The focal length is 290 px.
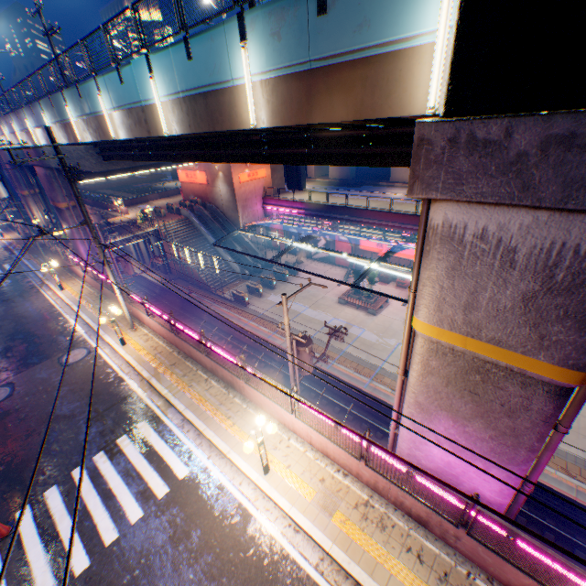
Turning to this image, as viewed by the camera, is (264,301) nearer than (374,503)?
No

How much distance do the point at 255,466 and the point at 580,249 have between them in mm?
9710

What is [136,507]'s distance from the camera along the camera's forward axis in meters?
8.77

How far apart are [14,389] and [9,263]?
867 inches

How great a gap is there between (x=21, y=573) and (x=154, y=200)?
48.5 meters

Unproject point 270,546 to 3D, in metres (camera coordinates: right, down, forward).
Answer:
(-0.59, 6.68, 7.73)

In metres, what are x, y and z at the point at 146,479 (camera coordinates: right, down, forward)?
(-4.76, 6.03, 9.48)

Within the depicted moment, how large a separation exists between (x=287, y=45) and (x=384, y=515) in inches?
482

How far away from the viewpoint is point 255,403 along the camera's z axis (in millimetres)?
11383

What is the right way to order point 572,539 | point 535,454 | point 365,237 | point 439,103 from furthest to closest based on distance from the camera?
point 365,237
point 572,539
point 535,454
point 439,103

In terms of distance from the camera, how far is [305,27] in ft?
21.3

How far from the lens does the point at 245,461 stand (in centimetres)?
955

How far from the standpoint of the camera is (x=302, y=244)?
23578 mm

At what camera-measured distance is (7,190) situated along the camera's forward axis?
75.0ft

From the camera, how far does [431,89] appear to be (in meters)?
5.42

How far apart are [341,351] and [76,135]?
73.4ft

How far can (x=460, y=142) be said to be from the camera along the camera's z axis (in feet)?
16.1

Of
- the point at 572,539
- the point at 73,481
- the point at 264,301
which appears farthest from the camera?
the point at 264,301

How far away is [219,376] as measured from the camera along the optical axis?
1268cm

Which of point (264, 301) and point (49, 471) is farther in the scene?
point (264, 301)

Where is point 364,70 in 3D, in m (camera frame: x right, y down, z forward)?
(1.50, -4.64, 6.13)

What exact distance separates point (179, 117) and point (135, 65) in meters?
2.79

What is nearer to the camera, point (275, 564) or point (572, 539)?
point (275, 564)
